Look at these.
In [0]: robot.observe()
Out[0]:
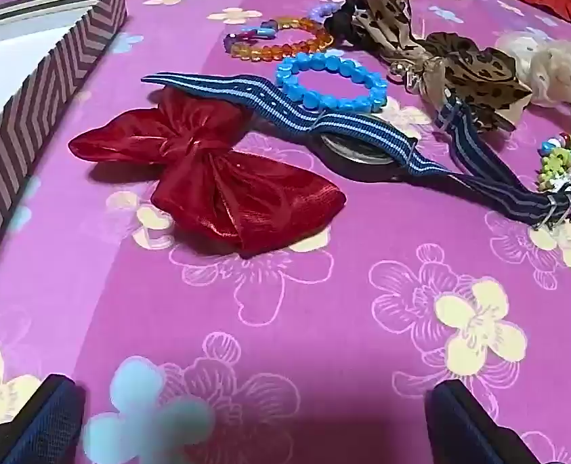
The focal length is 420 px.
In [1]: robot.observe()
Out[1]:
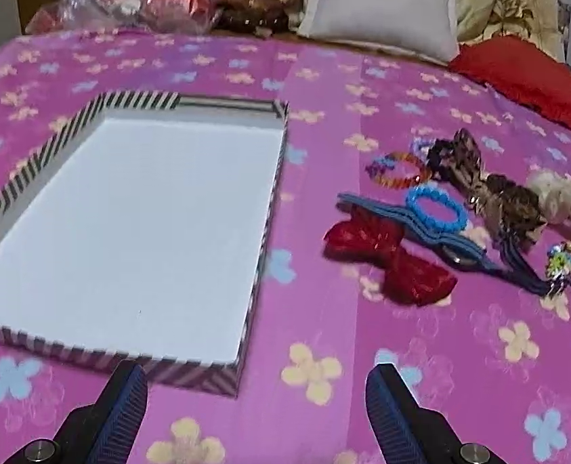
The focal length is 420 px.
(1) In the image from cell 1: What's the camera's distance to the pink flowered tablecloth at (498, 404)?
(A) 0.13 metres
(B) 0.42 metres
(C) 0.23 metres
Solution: C
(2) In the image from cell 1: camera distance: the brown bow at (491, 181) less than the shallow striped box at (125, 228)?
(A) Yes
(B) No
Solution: B
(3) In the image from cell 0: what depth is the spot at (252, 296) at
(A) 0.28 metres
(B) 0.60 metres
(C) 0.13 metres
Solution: C
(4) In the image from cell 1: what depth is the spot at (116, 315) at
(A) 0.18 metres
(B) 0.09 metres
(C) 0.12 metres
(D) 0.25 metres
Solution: D
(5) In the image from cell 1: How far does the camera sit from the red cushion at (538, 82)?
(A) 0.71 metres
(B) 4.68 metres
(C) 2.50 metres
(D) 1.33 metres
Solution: A
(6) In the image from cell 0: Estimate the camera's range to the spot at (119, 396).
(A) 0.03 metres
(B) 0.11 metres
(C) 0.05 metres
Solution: B
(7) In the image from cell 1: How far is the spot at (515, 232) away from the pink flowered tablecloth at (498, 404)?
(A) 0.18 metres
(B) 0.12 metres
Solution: A
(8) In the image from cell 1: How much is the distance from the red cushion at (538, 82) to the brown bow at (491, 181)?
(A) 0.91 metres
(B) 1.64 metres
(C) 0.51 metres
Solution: C
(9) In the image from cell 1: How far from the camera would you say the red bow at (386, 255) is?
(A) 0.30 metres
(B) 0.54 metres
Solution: A
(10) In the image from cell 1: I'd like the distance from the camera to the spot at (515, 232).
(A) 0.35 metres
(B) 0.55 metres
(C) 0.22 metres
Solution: A
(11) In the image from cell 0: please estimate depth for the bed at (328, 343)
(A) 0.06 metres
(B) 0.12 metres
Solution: B
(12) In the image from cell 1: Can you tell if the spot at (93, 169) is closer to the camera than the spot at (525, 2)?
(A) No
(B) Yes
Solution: B
